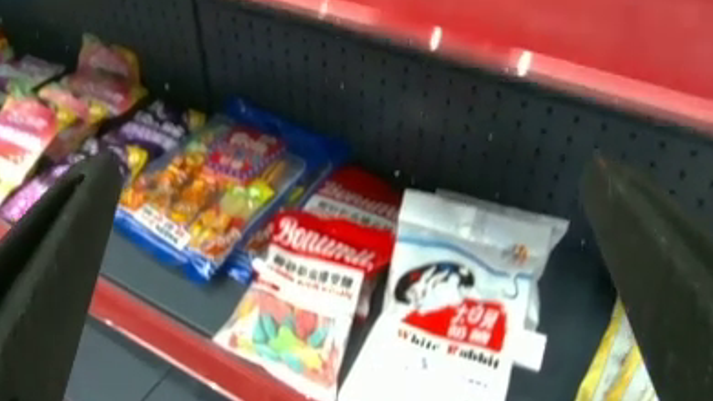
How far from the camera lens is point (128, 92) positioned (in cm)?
81.5

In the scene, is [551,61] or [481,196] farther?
[481,196]

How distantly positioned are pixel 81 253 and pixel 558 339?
21.13 inches

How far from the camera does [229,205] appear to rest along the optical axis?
63.4cm

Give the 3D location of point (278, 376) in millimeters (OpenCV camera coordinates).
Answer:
(-68, 153, 522)

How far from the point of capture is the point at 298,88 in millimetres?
713

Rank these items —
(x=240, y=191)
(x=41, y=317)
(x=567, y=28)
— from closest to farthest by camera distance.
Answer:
(x=41, y=317), (x=567, y=28), (x=240, y=191)

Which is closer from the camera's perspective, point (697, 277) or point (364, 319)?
point (697, 277)

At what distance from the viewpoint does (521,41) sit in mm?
200

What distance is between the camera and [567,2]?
0.19 metres

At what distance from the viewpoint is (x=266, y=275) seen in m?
0.56

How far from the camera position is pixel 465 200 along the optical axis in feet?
2.07

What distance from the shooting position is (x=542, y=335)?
536mm

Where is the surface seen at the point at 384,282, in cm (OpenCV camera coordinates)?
(2.6, 7.8, 58.0)

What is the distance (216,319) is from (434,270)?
0.684 feet

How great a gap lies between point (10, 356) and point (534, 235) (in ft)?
1.80

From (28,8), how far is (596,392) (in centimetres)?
91.3

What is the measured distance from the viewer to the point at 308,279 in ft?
1.83

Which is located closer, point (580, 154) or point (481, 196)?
point (580, 154)

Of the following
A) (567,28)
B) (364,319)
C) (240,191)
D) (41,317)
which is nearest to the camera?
(41,317)

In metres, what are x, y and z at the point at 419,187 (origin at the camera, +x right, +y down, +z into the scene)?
(0.073, -0.015, 0.718)

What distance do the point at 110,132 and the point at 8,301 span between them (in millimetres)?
728

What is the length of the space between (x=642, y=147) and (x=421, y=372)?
282 mm
